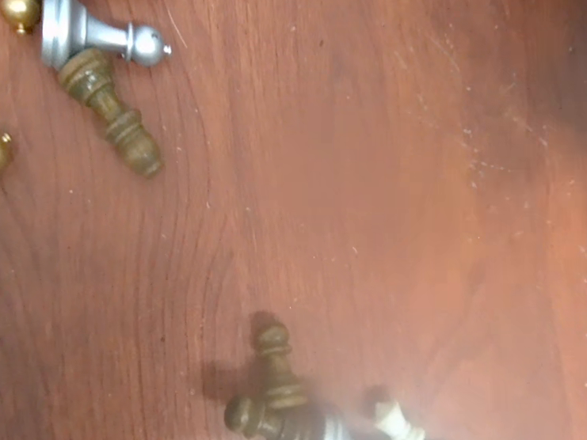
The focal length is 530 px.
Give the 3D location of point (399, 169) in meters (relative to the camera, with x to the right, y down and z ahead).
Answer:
(0.041, -0.018, 0.211)

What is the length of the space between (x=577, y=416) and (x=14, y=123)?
237 millimetres

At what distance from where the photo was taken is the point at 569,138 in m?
0.231

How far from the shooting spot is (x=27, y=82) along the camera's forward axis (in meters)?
0.183

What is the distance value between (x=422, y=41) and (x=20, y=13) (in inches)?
5.95

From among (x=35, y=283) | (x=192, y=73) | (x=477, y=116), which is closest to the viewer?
(x=35, y=283)

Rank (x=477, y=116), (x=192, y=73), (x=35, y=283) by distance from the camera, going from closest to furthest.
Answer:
1. (x=35, y=283)
2. (x=192, y=73)
3. (x=477, y=116)

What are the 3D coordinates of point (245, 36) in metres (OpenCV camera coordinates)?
(-0.019, -0.065, 0.204)

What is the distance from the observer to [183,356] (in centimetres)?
18.3

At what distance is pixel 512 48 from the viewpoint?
0.230 meters

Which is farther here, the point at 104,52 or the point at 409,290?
the point at 409,290

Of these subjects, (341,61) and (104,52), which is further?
(341,61)

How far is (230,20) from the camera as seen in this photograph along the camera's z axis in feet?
0.667

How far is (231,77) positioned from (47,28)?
0.212 feet

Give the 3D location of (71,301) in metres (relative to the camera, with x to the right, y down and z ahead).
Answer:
(-0.075, 0.026, 0.177)

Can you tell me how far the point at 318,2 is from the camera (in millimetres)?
213

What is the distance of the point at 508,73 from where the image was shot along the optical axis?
0.749 ft

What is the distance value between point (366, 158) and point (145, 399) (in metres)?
0.116

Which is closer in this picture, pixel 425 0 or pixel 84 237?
pixel 84 237

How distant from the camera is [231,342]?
0.188m

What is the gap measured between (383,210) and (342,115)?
0.038 meters

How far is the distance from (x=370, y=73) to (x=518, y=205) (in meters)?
0.079

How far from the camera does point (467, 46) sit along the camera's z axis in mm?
226
